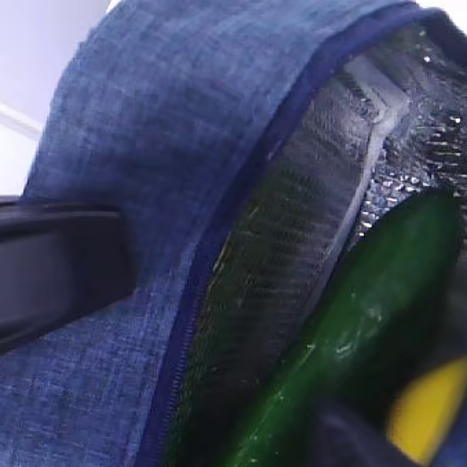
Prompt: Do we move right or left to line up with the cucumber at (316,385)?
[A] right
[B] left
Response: A

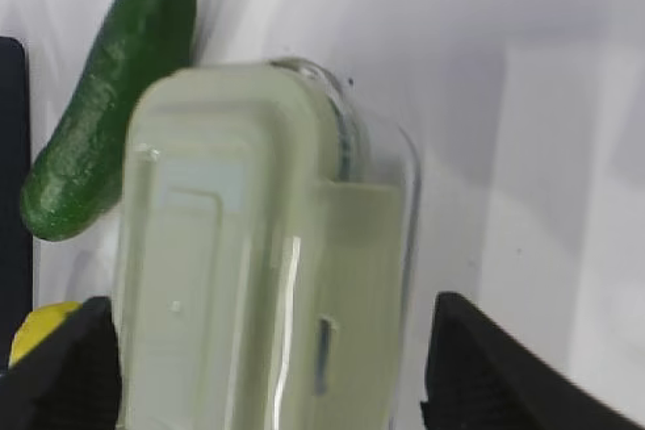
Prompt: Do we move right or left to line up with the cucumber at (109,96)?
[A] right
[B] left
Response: B

